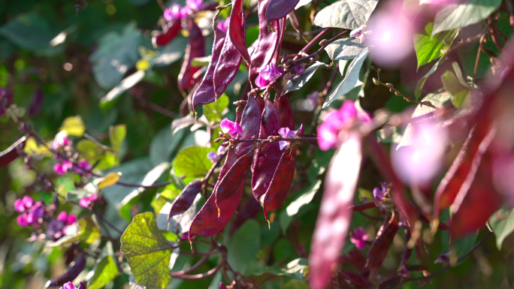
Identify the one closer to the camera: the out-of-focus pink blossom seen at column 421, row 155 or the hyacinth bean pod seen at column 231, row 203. The out-of-focus pink blossom
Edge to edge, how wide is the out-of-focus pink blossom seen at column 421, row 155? 19 mm
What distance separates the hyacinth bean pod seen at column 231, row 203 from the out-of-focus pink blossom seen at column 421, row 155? 154 mm
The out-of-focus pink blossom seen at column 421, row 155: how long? 28 mm
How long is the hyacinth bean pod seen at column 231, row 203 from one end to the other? 101 mm
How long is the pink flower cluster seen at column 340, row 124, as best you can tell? 26 mm
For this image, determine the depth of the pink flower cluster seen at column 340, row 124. 206 mm
